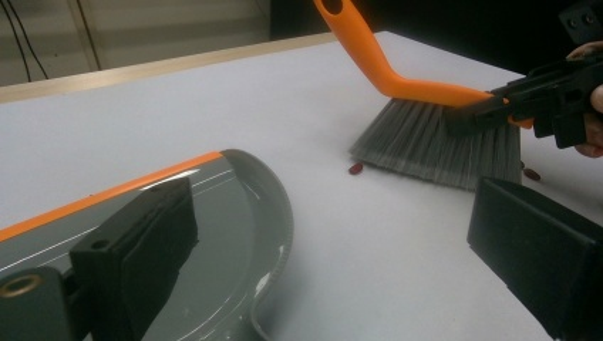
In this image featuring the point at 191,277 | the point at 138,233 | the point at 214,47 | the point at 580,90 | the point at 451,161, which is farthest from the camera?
the point at 214,47

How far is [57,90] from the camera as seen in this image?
0.36m

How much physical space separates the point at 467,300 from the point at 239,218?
15.2cm

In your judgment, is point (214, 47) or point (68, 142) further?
point (214, 47)

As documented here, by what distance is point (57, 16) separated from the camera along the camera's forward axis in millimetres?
1107

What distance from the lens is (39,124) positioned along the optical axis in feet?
0.91

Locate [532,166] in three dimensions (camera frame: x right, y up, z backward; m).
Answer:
(0.228, 0.004, -0.302)

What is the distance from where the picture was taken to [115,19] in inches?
48.96

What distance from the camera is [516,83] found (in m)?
0.25

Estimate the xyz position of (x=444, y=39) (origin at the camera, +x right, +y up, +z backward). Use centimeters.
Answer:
(42.0, 38.8, -90.3)

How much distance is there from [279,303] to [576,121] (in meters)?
0.23

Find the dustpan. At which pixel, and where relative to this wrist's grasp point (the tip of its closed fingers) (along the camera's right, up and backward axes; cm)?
[212,235], offset (-6.7, -3.4, -8.6)

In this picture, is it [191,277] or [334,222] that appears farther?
[334,222]

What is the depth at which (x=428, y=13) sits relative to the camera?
3.100ft

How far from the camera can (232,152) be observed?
24.8cm

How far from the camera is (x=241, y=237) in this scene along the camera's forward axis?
0.659 ft

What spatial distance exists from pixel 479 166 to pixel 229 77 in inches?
11.94

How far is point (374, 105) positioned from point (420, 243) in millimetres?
208
